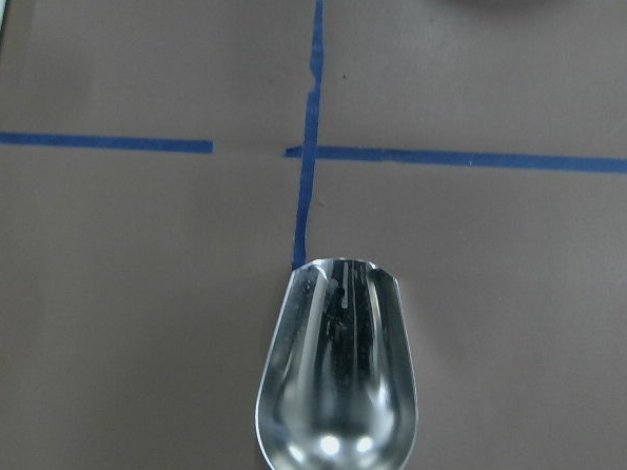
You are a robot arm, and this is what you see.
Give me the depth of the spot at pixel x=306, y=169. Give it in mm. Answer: The camera is 354 millimetres from the spot at pixel x=306, y=169.
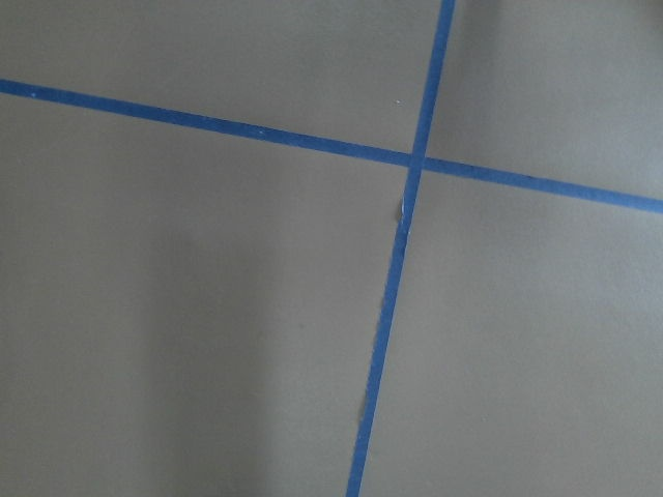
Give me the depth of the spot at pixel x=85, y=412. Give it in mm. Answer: The camera is 365 millimetres from the spot at pixel x=85, y=412.
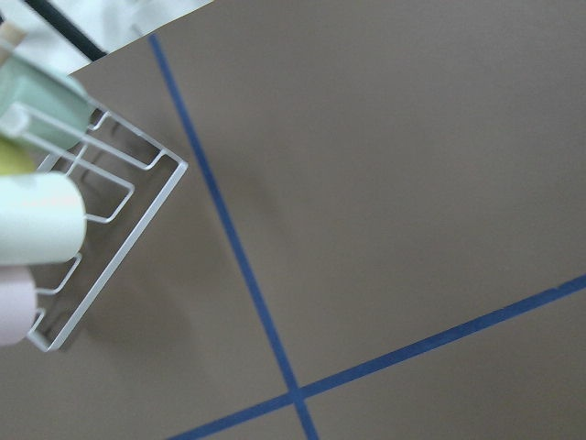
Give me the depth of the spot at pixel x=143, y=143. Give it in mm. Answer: The camera is 427 millimetres from the spot at pixel x=143, y=143.
